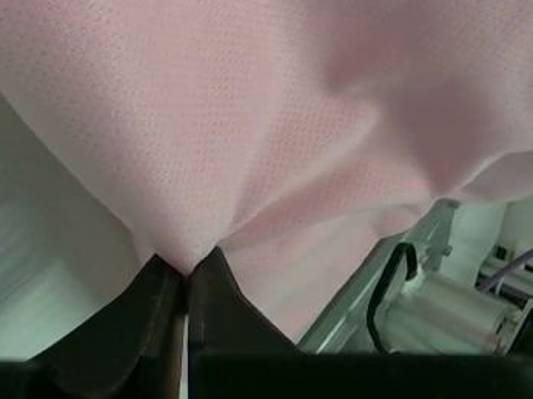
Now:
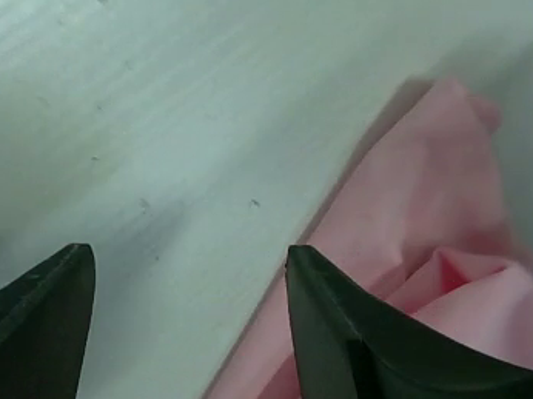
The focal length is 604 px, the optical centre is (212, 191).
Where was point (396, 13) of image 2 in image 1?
out of view
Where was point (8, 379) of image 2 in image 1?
on the gripper
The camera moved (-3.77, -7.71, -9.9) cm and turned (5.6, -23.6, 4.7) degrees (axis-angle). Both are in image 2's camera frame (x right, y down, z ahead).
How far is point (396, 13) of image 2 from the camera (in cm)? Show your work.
Match in image 1: out of view, so can't triangulate
Estimated depth ≈ 21.8 cm
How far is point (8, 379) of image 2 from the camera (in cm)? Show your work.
Match in image 1: it moves with the camera, so can't triangulate
Estimated depth ≈ 8.9 cm
